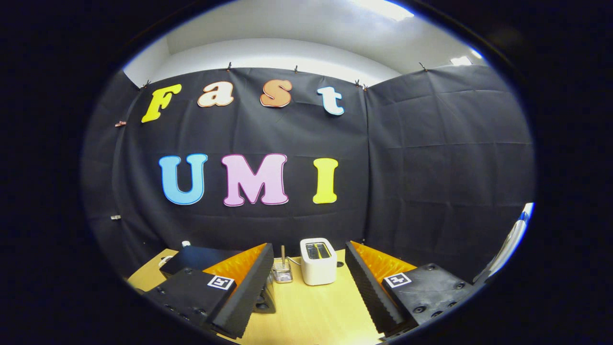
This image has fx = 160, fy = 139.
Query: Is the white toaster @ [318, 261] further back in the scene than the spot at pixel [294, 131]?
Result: No
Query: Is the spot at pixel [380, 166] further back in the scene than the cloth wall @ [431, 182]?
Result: Yes
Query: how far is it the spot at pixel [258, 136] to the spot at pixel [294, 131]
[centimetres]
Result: It comes to 23.3 cm.
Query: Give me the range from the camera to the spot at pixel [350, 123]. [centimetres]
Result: Estimated at 111.6 cm.
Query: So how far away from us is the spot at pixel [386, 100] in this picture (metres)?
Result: 0.994 m.
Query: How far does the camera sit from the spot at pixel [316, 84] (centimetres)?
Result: That's 102.1 cm.
